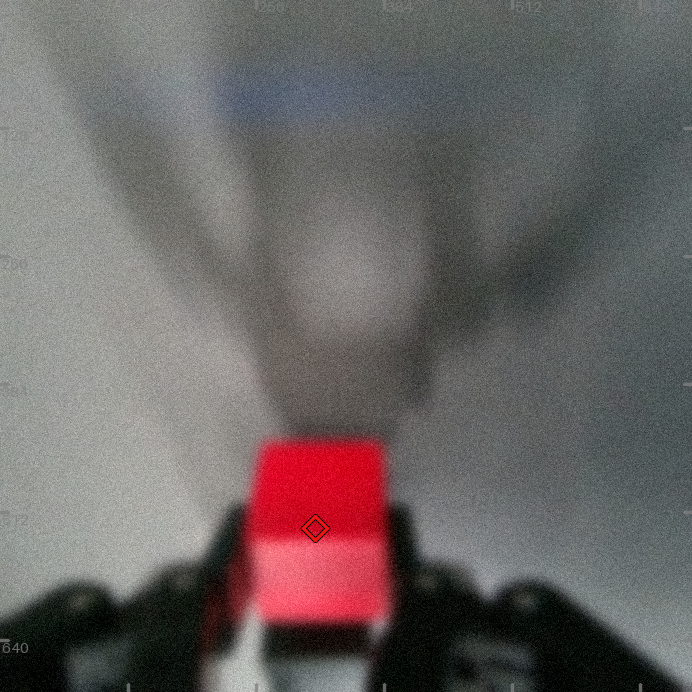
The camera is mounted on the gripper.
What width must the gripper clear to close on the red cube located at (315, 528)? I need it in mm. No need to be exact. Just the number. 35
